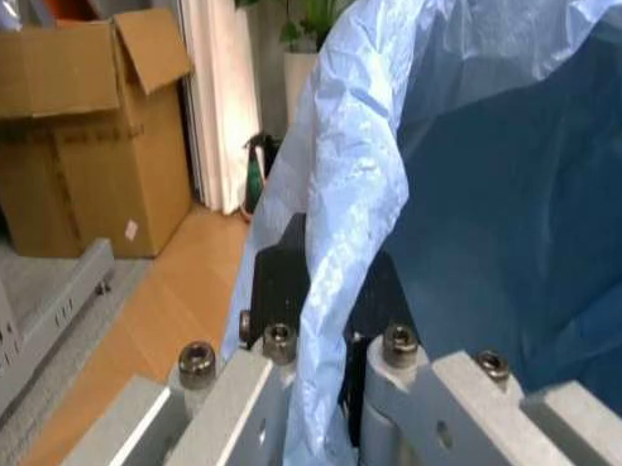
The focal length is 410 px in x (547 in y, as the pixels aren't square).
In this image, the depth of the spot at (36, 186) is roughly 1.22 meters.
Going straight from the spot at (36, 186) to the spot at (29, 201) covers 0.05 meters.
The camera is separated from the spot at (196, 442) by 0.07 meters.
